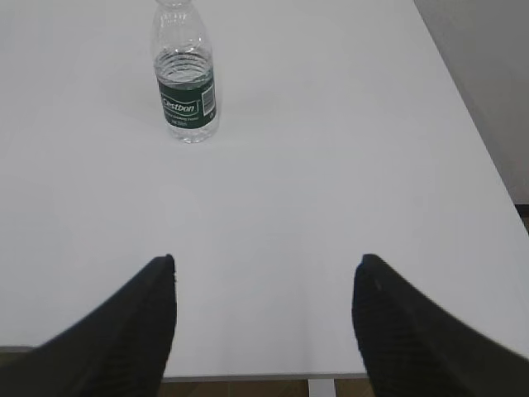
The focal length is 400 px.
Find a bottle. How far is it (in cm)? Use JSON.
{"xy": [180, 45], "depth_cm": 37.7}
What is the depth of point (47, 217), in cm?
39.0
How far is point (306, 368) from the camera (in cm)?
31.5
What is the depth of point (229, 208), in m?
0.406
